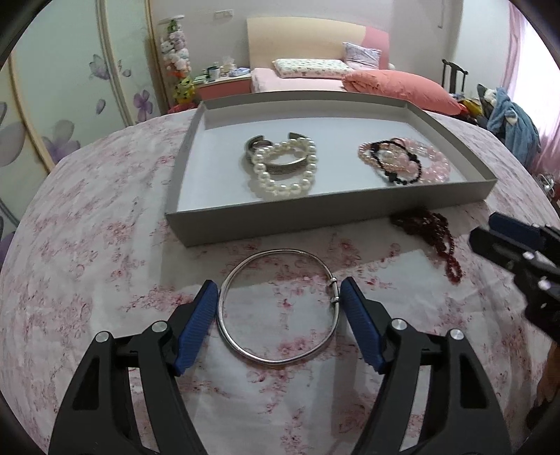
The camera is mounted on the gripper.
Which is nearest the camera out of the bed at (297, 84) and the spot at pixel (185, 253)? Return JSON.
=> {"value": "spot at pixel (185, 253)"}
Could you work out the distance between the bed at (297, 84) and the grey tray at (315, 217) (inches)? Return JSON.
=> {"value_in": 60.4}
Estimate the true distance between the spot at pixel (185, 253) and the spot at pixel (174, 190). Use inches. Return JSON.
=> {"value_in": 1.7}
which one is more distant the spot at pixel (247, 384) or the grey tray at (315, 217)
Return JSON.
=> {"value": "grey tray at (315, 217)"}
